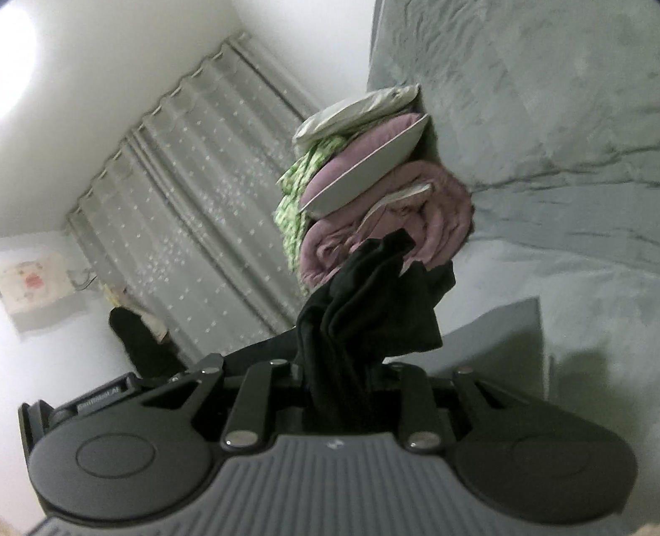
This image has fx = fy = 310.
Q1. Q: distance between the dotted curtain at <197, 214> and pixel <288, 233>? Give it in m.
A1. 1.55 m

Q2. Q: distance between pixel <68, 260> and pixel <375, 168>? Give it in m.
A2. 2.93 m

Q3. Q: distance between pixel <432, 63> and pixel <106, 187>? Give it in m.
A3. 2.93 m

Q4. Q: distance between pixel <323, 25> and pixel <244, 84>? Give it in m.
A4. 1.42 m

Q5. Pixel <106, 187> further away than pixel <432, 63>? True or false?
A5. true

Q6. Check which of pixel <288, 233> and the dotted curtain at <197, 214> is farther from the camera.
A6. the dotted curtain at <197, 214>

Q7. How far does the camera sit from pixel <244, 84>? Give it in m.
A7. 2.20 m

